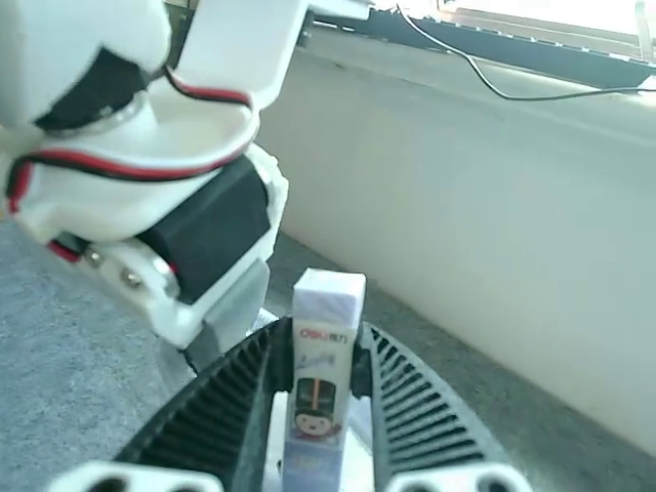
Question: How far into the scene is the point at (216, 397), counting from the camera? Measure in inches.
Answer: About 3.7 inches.

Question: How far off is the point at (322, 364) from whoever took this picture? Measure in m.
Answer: Somewhere near 0.121 meters.

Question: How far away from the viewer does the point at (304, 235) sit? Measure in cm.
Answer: I'd estimate 64.1 centimeters.

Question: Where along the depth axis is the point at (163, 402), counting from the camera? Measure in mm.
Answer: Close to 352 millimeters.

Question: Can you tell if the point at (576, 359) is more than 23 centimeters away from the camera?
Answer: Yep.

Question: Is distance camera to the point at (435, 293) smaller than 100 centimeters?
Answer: Yep.

